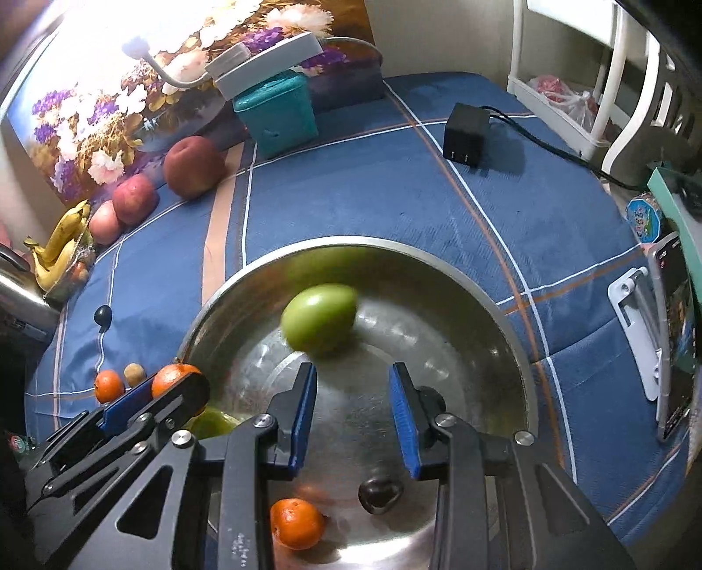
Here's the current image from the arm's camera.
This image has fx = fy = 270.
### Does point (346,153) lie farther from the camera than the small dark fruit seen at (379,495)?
yes

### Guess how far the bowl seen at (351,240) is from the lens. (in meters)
0.169 m

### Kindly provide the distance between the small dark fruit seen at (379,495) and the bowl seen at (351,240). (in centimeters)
15.4 cm

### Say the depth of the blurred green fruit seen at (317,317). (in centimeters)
15.2 cm

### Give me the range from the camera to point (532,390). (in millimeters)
114 mm

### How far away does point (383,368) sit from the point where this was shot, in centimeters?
16.9 cm

